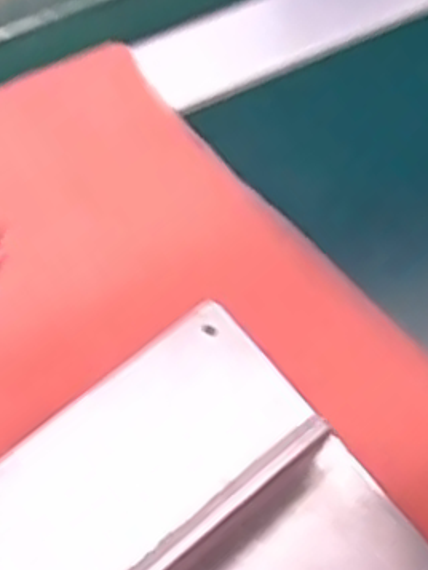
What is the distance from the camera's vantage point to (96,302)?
416 mm

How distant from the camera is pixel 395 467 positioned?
0.376m

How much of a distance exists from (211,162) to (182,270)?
5.0 cm

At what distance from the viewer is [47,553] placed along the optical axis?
0.368m

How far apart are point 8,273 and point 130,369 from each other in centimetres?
6.9

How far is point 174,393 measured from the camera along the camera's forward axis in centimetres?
38.6

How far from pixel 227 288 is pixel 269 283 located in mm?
18

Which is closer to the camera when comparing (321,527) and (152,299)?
(321,527)

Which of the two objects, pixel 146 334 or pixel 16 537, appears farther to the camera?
pixel 146 334

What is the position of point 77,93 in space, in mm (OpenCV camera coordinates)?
(-61, -86, 435)

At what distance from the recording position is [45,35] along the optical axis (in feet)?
1.540

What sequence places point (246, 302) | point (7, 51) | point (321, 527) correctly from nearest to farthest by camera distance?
point (321, 527)
point (246, 302)
point (7, 51)

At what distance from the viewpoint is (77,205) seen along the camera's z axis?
420 millimetres

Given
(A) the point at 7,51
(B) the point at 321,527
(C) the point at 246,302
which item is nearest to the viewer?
(B) the point at 321,527

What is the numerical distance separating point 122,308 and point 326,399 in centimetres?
9.4

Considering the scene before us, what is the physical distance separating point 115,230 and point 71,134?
0.050 meters

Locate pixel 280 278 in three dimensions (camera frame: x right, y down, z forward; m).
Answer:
(0.028, -0.003, 0.411)

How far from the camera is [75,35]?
472mm

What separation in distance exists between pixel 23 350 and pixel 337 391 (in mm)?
131

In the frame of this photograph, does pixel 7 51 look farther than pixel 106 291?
Yes

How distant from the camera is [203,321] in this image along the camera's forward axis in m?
0.392

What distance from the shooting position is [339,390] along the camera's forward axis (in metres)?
0.392

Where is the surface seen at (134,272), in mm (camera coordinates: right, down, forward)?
(-33, -6, 416)
